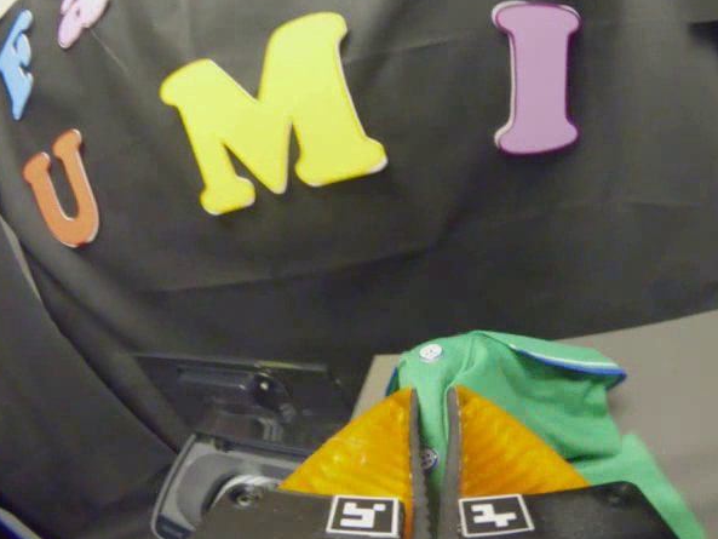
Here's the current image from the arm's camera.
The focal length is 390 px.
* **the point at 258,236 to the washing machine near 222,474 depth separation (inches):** 6.2
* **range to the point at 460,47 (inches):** 18.7
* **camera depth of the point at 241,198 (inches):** 26.6
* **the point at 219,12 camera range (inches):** 19.6
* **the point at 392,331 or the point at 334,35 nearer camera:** point at 334,35
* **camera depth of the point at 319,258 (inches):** 28.4
